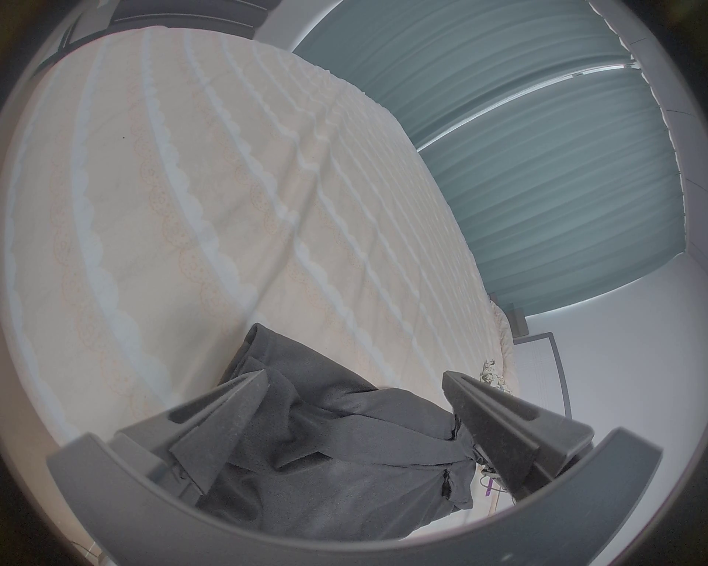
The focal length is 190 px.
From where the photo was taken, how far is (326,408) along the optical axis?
5.58 inches

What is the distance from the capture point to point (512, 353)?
38.14 inches

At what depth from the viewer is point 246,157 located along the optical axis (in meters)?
0.157

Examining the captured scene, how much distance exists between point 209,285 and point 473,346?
0.702 m

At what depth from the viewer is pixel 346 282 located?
0.212m

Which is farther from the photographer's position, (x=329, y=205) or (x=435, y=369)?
(x=435, y=369)

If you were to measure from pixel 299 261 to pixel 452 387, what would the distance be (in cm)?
15.4

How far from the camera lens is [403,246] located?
35.2 cm

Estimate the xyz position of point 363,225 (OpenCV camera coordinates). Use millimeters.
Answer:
(16, -85, 273)

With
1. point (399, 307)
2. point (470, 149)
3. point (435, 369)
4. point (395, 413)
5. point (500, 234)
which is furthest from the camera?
point (500, 234)

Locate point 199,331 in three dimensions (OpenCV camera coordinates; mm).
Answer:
(-97, 30, 99)

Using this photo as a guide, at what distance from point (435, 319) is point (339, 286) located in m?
0.254

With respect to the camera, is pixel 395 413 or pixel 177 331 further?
pixel 395 413

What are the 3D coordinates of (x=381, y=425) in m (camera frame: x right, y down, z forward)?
(0.029, 0.146, 0.167)

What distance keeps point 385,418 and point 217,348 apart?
0.179m

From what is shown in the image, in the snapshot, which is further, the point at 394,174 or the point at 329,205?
the point at 394,174

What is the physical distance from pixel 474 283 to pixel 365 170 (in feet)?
2.739

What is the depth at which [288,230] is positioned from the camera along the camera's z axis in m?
0.173

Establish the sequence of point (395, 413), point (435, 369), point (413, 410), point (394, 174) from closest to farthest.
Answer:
point (395, 413) → point (413, 410) → point (435, 369) → point (394, 174)

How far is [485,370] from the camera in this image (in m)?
0.574

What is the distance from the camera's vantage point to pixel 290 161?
0.199m

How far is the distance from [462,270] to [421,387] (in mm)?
617

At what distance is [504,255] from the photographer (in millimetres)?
1357
